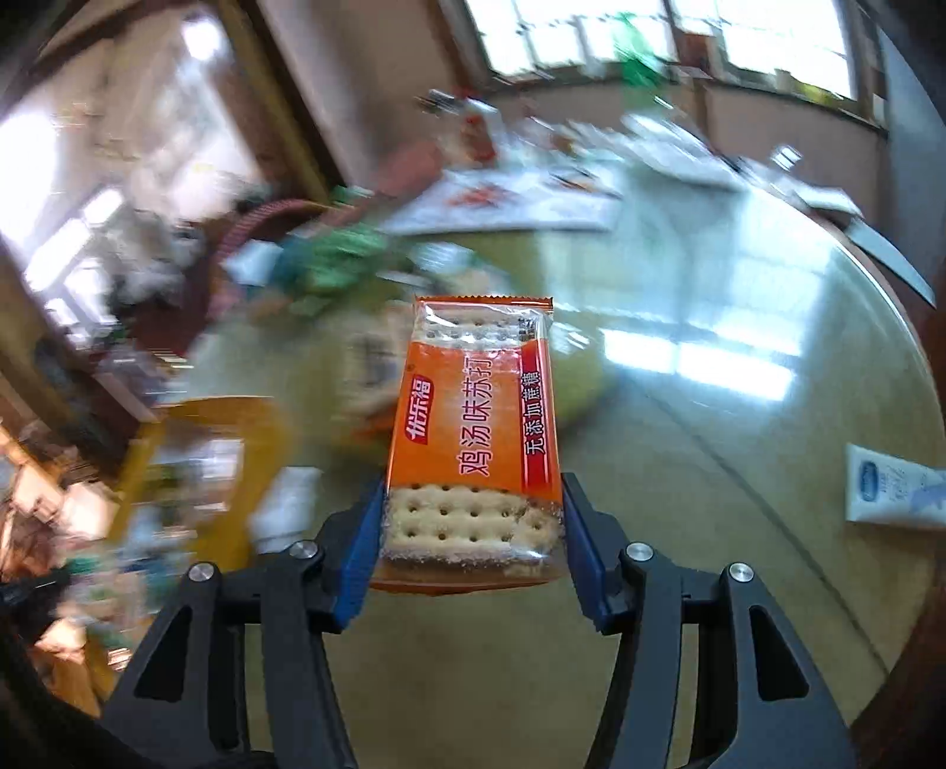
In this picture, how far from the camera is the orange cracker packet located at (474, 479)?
Its depth is about 10.0 cm.
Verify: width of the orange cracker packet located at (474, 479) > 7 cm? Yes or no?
no
